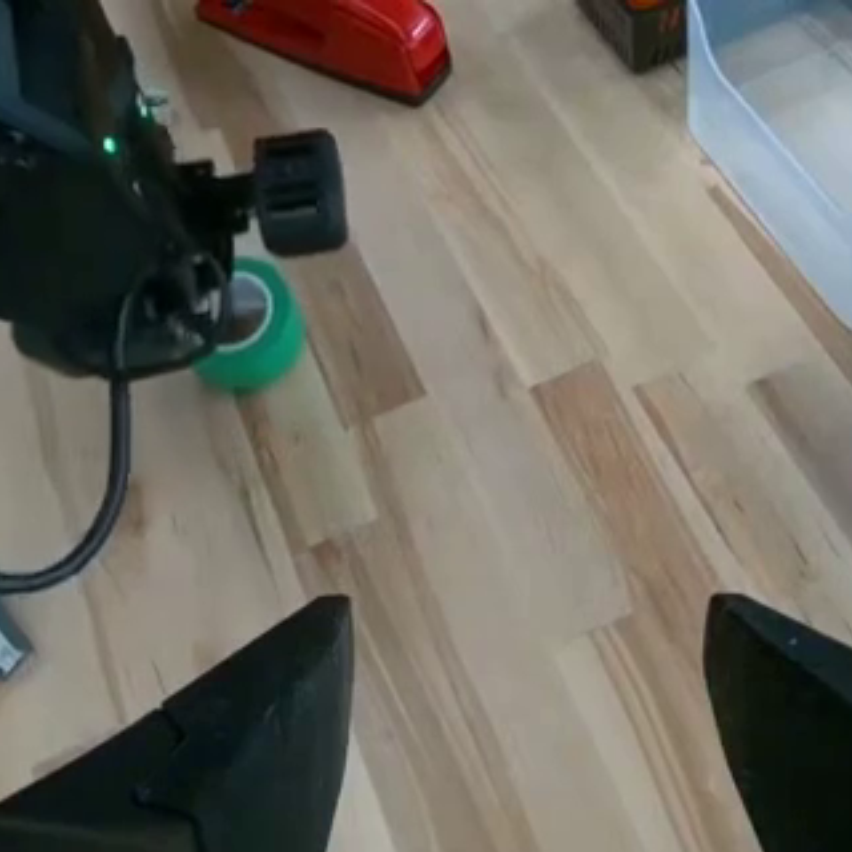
If the green roll gets towed away from the middle of the image, which side goes last, right or left?
1: left
2: right
2: right
Is the green roll inside a full-height crop that spans from the image's left edge to the gripper?
1: no
2: yes
2: yes
